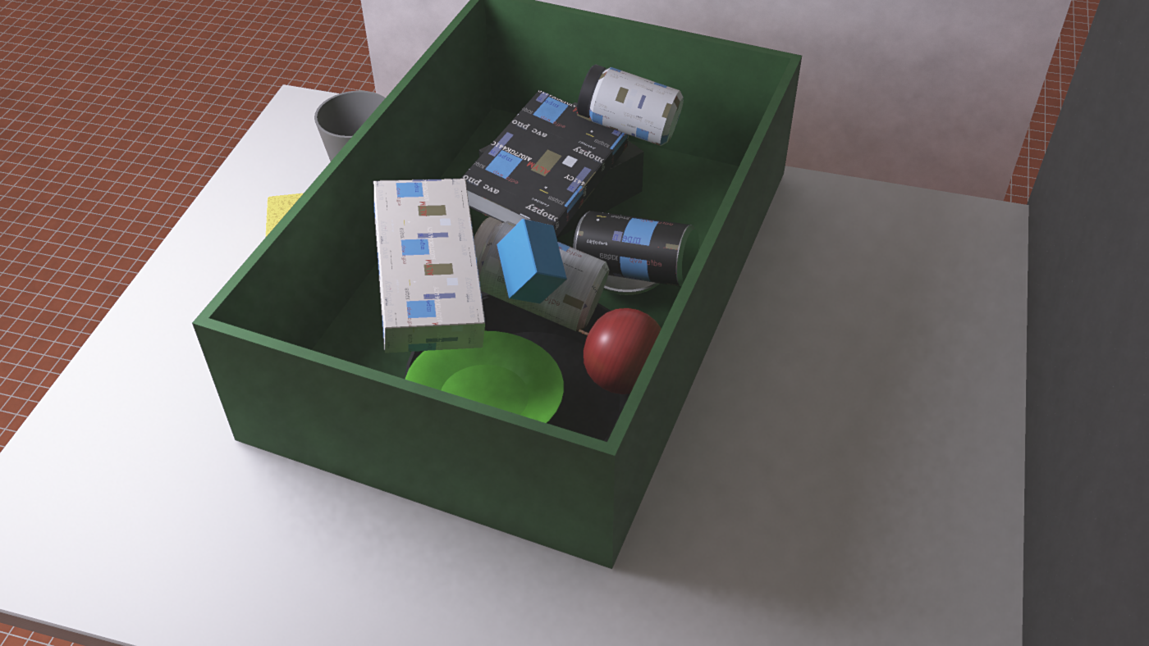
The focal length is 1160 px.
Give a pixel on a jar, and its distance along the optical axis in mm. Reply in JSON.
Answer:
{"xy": [630, 104], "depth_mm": 1259}

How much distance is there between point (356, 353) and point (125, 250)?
1.433 m

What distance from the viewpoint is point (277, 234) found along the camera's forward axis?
1.104 metres

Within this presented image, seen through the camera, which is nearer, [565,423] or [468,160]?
[565,423]

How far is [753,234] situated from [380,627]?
0.609 meters

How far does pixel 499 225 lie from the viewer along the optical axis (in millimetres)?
1162

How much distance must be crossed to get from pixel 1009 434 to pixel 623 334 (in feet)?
1.328

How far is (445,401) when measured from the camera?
0.959 m

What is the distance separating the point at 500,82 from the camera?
148.1 centimetres

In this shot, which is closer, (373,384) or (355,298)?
(373,384)

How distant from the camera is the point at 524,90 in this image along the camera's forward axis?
1476 millimetres

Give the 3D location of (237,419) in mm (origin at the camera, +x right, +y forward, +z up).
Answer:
(-325, 1116, -93)

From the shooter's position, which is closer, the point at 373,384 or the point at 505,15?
the point at 373,384

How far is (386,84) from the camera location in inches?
74.39

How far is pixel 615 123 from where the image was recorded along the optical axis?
127.6 cm

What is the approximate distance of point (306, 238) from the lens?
1.153 m

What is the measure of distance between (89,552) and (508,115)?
2.450 feet

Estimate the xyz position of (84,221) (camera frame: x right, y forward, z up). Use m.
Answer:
(-1.063, 2.511, 0.220)

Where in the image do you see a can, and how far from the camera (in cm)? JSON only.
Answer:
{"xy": [638, 246], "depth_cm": 120.2}
